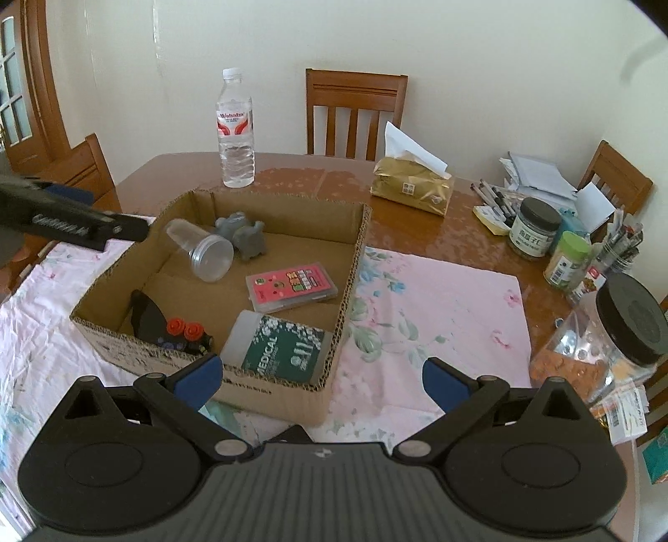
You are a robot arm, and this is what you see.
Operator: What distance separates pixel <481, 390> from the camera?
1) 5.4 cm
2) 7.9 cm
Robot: 2)
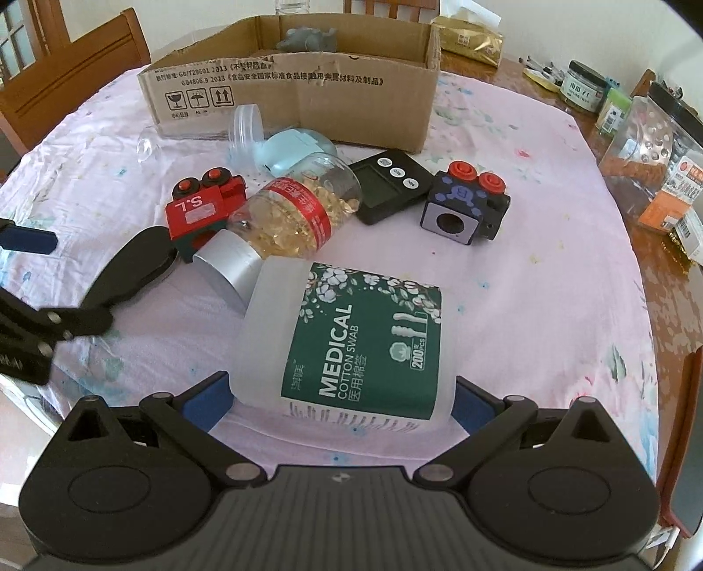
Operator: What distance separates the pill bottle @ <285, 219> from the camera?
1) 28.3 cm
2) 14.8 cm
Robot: 2)
